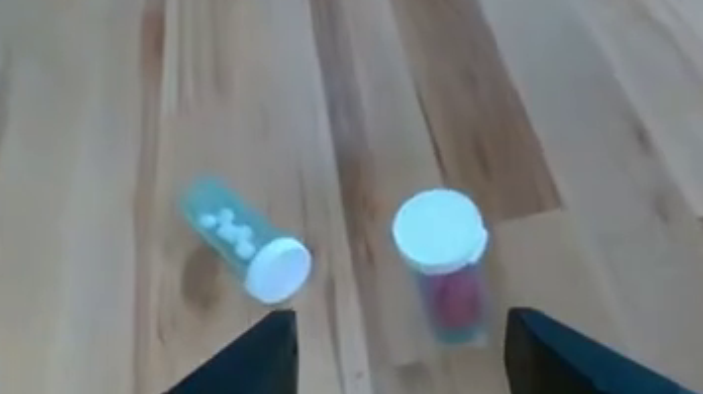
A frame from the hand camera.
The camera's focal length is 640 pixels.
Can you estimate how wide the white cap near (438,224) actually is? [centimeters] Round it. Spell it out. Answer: three centimetres
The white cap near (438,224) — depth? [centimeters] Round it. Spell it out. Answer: nineteen centimetres
